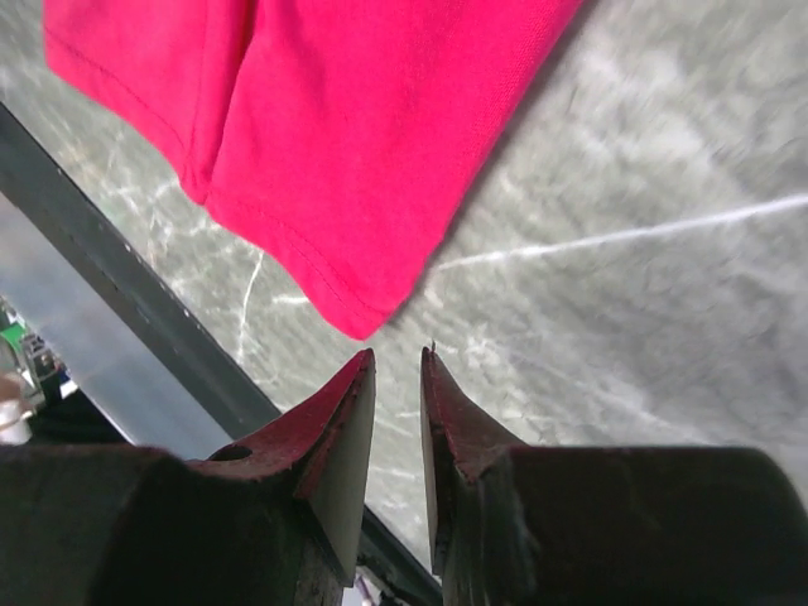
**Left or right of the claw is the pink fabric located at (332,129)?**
left

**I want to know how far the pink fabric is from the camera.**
0.177 meters

